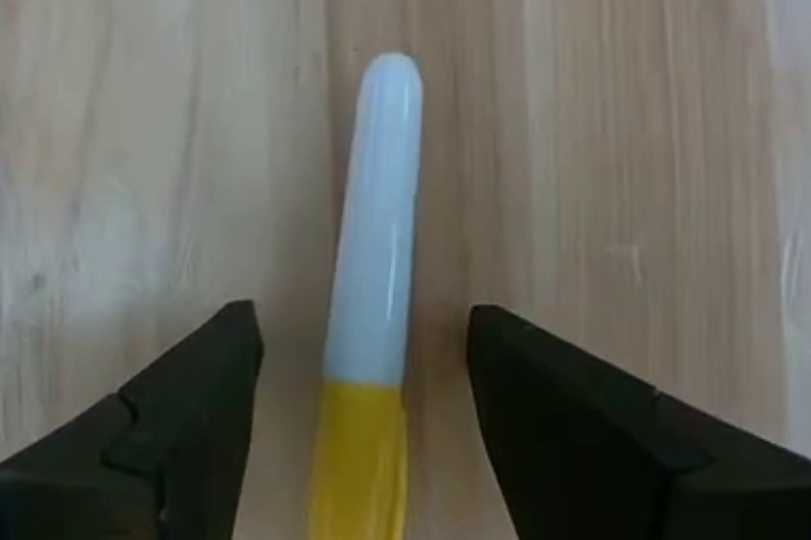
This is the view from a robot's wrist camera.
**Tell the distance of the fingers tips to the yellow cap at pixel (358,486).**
Approximately 0.9 inches.

